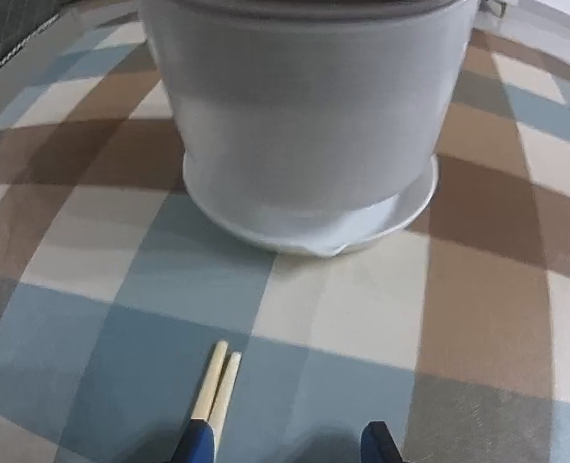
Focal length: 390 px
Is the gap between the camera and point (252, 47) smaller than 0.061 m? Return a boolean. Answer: False
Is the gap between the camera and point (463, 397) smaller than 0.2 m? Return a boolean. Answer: True
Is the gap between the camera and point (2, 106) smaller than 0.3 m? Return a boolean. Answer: False
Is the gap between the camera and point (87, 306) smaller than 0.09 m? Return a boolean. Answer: False
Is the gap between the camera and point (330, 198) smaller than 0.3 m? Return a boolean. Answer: True
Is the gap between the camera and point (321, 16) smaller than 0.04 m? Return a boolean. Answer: False
